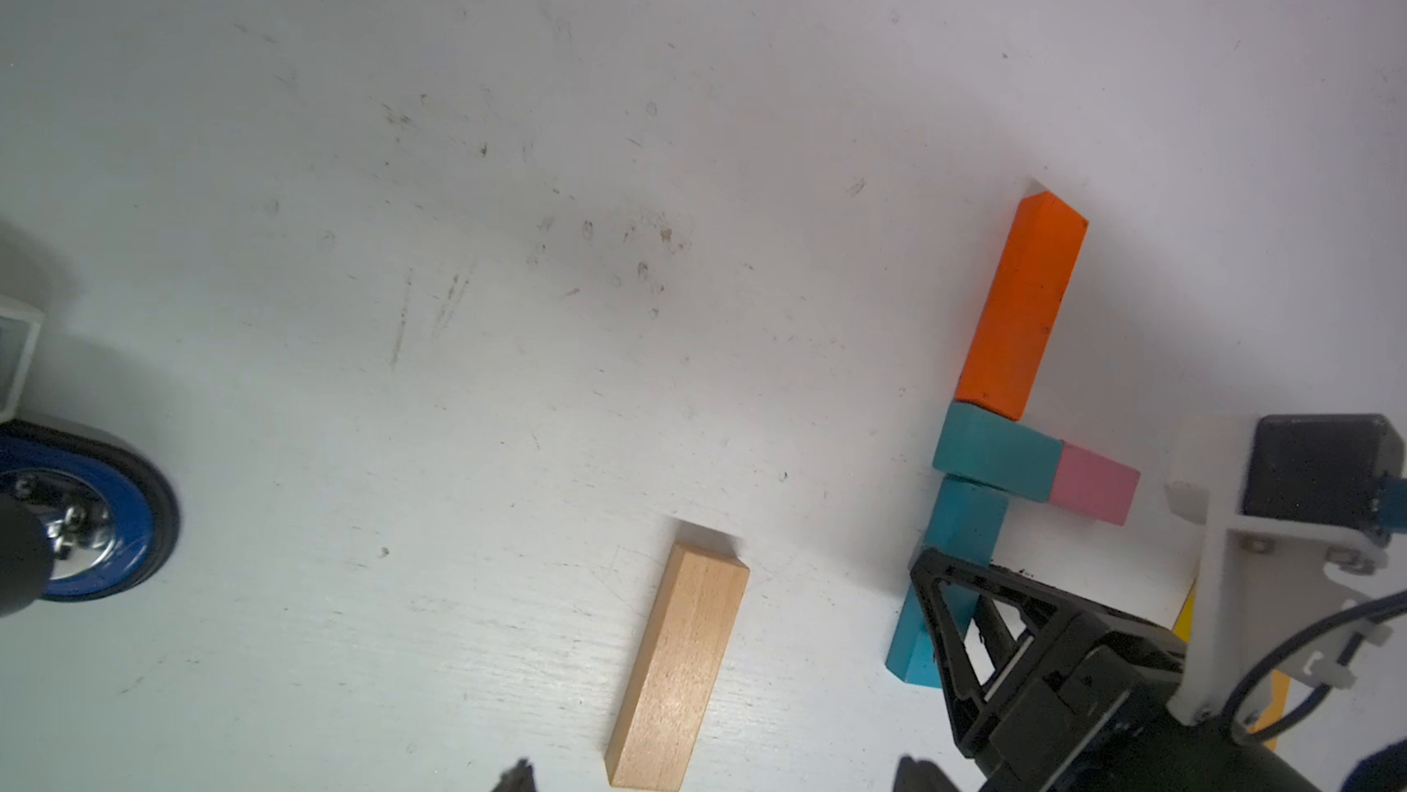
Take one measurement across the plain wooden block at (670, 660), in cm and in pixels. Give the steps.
Real size ≈ 3.2 cm
Edges: (637, 650), (717, 675)
Size in pixels = √((717 - 637)² + (675 - 650)²) = 84 px
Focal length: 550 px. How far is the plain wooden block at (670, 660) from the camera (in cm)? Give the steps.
Depth = focal length × real size / size in pixels = 550 × 3.2 / 84 = 21.0 cm
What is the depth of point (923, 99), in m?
0.221
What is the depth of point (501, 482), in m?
0.189
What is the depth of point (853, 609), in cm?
24.9
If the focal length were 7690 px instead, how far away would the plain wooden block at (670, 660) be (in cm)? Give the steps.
Depth = focal length × real size / size in pixels = 7690 × 3.2 / 84 = 293.0 cm
